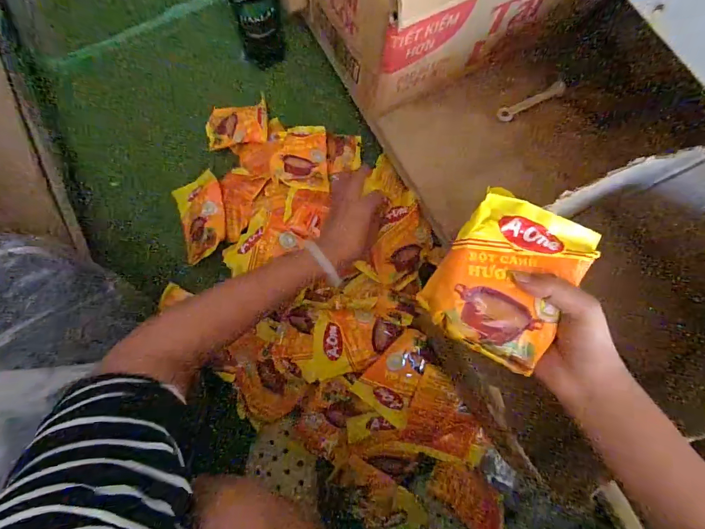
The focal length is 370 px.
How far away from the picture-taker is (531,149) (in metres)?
0.593

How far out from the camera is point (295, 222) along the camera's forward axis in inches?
21.70

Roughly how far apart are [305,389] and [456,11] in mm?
530

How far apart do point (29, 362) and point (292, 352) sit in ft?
1.005

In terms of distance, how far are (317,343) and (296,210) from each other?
20.3 cm

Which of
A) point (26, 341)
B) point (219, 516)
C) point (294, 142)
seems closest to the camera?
point (26, 341)

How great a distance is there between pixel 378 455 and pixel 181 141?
691 millimetres

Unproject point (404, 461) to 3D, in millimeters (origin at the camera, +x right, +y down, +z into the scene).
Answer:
(76, 289, 541)

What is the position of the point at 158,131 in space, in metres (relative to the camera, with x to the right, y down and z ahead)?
(-0.386, -0.265, 0.734)

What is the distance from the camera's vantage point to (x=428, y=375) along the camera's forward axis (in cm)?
51.2

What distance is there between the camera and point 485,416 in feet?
1.642

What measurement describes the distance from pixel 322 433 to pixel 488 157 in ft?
1.678

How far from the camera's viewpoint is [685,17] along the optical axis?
0.149 meters

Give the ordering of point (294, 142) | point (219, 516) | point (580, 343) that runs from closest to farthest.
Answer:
1. point (580, 343)
2. point (219, 516)
3. point (294, 142)

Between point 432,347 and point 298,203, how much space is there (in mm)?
292

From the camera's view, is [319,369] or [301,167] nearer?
[319,369]

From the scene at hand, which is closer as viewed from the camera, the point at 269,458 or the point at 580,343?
the point at 580,343

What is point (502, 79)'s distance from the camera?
560mm

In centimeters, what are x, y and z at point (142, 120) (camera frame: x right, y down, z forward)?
(-40.6, -27.9, 71.6)

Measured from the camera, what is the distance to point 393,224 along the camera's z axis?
0.566m

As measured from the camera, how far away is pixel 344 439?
1.754 feet

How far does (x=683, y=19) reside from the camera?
0.491ft

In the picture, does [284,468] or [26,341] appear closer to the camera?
[26,341]
